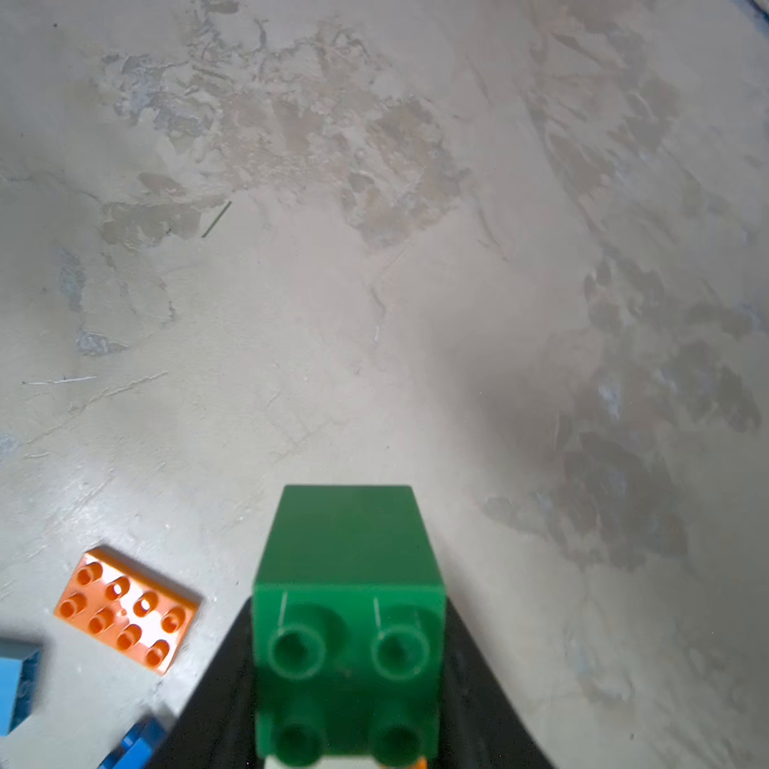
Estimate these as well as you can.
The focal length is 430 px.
In the image, the orange brick near [127, 620] is, relative to the green square lego brick near [350, 599], on the left.
the orange brick near [127, 620] is the destination; in depth from the camera, the green square lego brick near [350, 599] goes farther
